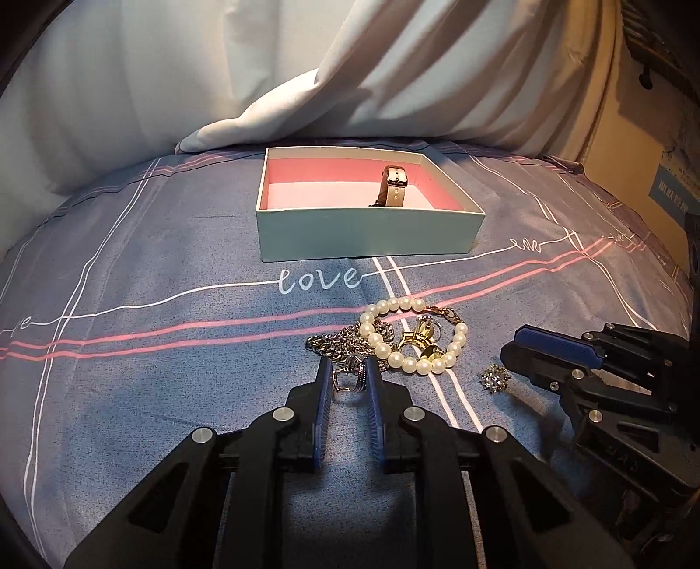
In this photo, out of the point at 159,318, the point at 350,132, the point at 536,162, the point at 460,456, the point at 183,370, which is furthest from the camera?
the point at 536,162

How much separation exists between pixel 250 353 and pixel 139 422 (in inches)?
3.31

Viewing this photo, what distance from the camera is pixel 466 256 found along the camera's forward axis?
0.805 feet

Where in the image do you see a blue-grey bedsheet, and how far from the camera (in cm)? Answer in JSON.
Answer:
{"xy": [175, 350], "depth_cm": 14.2}

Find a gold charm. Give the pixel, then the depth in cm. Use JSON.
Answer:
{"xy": [420, 337], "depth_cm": 17.3}

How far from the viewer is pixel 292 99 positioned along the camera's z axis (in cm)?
26.8

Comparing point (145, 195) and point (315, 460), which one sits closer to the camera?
point (315, 460)

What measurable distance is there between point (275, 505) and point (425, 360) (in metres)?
0.125

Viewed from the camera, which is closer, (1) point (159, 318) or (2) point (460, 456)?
(2) point (460, 456)

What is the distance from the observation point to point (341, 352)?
0.158 metres

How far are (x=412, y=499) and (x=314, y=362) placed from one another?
9.4 cm

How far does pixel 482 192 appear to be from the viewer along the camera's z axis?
12.64 inches

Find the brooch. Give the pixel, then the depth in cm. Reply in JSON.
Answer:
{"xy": [495, 379], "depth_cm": 15.0}

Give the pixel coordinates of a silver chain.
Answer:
(335, 344)

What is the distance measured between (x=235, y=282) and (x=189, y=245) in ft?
0.252

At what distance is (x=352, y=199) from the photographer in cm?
29.2

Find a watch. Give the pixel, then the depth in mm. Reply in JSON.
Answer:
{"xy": [394, 186], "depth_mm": 229}

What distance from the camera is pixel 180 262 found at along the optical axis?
197 millimetres

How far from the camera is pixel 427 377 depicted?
0.503ft

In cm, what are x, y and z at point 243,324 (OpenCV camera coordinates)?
(-6.9, 1.9, 16.4)

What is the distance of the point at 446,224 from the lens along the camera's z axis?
0.216 m

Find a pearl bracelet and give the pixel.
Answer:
(396, 358)

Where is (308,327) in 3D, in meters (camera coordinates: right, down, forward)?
(-0.027, 0.021, 0.170)
